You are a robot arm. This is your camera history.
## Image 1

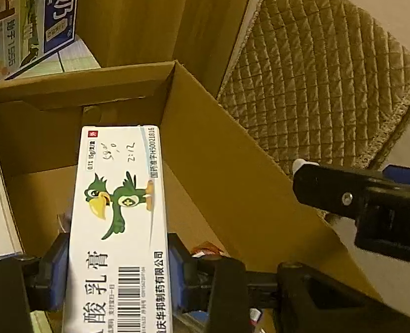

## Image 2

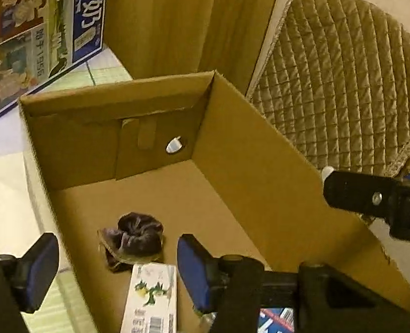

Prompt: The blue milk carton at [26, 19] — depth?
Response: 16.1 inches

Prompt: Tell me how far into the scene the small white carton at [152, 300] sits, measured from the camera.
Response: 10.6 inches

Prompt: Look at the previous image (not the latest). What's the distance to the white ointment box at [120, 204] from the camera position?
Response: 5.7 inches

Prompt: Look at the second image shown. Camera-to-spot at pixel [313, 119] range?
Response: 30.7 inches

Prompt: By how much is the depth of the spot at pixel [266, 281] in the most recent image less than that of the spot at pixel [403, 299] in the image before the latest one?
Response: 24.2 inches

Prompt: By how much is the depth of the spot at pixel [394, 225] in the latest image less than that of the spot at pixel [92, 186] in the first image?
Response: 0.9 inches

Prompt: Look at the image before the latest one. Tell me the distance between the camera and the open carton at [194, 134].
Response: 15.9 inches

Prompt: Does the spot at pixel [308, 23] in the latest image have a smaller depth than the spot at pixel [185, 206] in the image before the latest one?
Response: no

